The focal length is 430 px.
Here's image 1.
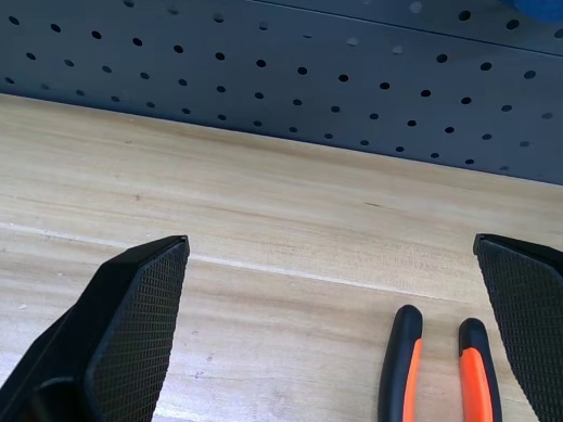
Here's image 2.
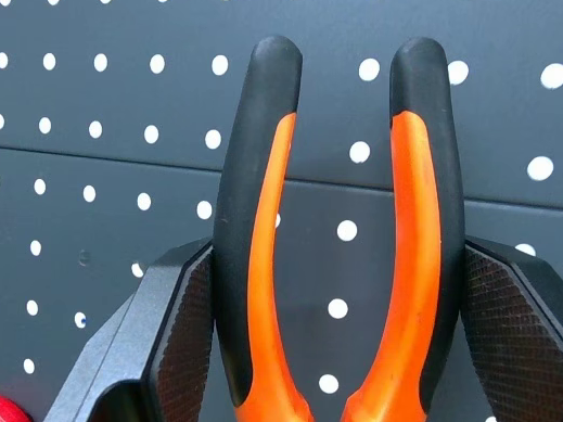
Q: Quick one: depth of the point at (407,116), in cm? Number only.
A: 8.5
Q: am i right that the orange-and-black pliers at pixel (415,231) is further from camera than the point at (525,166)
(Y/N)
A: N
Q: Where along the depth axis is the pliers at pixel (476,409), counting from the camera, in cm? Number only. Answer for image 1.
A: 19.7
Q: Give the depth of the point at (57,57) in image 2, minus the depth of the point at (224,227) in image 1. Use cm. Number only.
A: -7.6
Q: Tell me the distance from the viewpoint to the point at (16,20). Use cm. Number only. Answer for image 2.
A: 18.0
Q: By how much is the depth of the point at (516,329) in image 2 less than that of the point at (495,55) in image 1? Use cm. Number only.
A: 16.0
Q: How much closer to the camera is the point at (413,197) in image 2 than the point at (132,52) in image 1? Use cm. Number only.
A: 17.7
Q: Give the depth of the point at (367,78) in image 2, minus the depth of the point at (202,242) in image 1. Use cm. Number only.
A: -10.4
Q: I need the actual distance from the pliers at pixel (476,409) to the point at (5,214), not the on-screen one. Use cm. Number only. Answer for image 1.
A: 26.5
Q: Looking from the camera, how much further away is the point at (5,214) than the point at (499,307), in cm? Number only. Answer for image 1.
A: 14.6
